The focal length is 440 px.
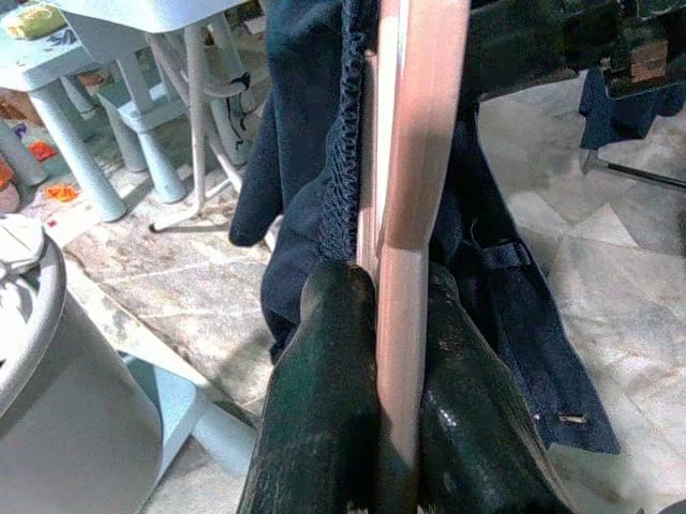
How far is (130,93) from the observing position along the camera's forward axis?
3.766 ft

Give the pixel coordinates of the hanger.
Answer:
(413, 161)

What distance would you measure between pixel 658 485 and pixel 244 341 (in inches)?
33.54

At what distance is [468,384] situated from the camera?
0.190ft

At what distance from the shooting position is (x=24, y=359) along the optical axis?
1.029 feet

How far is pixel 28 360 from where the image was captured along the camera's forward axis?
12.43 inches

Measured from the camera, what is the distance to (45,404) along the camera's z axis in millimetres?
338

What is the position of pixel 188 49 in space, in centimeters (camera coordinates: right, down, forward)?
(-26.6, -34.5, 72.8)

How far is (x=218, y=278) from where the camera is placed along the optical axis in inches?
45.35

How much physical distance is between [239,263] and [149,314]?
0.257 meters

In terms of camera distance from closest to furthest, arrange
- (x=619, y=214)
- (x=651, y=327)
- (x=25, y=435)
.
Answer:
1. (x=25, y=435)
2. (x=651, y=327)
3. (x=619, y=214)

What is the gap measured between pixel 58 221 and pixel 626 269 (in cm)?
164.7

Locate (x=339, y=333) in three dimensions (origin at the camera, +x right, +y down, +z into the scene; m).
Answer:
(-0.001, 0.012, 0.065)

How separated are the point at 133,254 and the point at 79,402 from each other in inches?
37.29

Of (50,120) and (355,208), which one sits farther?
(50,120)

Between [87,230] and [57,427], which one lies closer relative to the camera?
[57,427]

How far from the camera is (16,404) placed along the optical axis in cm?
30.8

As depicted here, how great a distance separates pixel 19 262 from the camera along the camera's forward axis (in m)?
0.369
